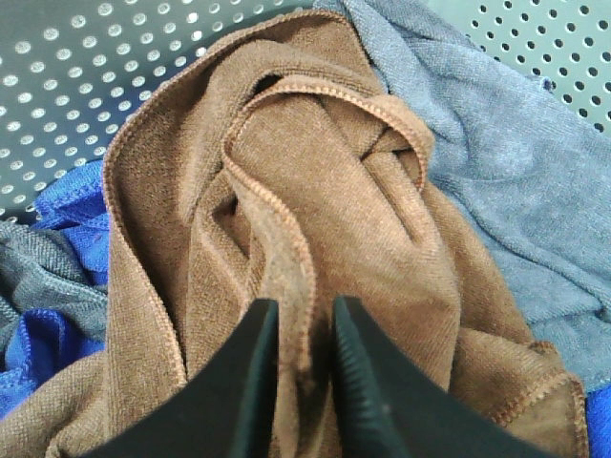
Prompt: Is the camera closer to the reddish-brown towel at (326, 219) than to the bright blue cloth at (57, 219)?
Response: yes

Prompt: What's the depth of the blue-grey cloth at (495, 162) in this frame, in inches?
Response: 9.4 inches

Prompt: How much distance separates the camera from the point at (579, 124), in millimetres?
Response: 237 millimetres

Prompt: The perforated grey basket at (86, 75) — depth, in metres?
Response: 0.189 metres

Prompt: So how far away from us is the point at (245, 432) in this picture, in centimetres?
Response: 7.6 centimetres

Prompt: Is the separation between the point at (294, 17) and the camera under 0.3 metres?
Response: yes

